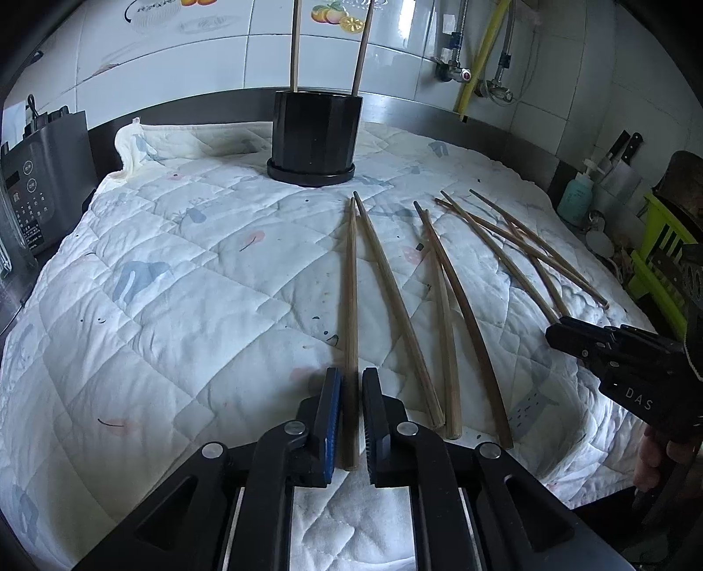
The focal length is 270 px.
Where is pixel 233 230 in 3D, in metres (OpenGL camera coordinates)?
(-0.098, 0.062, -0.202)

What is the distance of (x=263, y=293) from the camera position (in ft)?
0.522

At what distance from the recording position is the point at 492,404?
0.408 ft

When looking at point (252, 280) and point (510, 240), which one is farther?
point (510, 240)

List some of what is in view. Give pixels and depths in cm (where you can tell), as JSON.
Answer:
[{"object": "green rack", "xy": [659, 263]}, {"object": "white quilted cloth", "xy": [176, 285], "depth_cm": 15.2}, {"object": "black utensil holder", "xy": [313, 135], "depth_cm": 24.8}]

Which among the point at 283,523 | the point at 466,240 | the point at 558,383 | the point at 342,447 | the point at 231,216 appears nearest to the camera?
the point at 283,523

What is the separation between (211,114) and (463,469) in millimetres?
501

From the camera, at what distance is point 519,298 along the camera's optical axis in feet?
0.631

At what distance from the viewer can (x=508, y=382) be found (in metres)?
0.137

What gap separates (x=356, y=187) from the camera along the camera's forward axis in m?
0.296

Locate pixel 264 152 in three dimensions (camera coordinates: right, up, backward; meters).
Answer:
(-0.140, 0.244, -0.366)

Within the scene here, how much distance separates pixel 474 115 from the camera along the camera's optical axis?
0.481 metres

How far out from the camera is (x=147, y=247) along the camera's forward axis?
0.575 feet

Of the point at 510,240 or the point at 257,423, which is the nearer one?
the point at 257,423

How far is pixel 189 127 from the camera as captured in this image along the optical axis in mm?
303

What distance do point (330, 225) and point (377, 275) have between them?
72 millimetres

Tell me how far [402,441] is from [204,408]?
90mm
